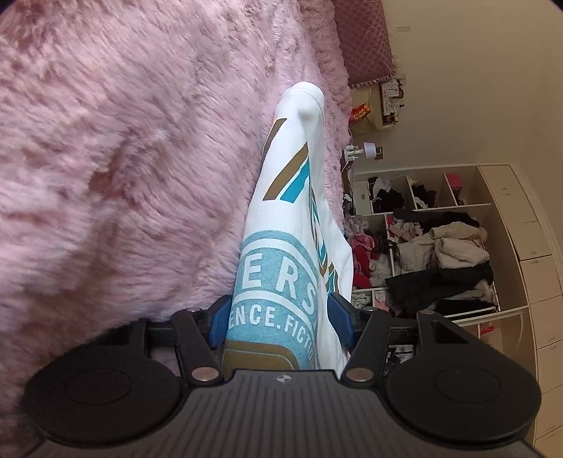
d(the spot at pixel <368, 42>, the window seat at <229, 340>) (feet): No window seat visible.
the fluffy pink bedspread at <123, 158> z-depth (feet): 0.2
